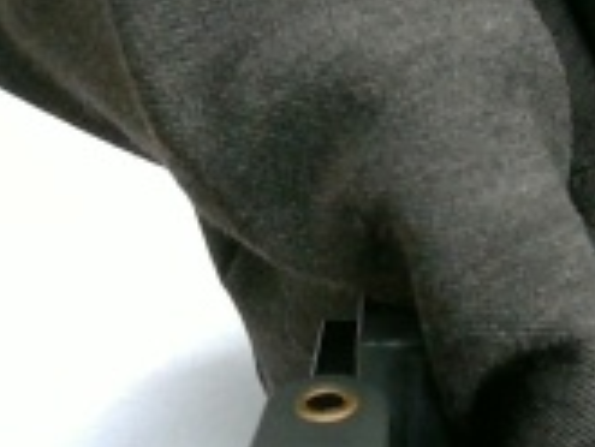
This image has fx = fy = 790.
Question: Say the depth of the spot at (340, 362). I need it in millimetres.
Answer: 91 mm

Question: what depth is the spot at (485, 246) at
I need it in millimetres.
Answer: 73 mm

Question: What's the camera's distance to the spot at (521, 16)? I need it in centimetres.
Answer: 8.0 cm

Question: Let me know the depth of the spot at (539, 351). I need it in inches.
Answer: 2.9 in

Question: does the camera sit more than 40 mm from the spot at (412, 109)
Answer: Yes

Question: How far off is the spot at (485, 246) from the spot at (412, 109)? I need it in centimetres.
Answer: 1.5 cm

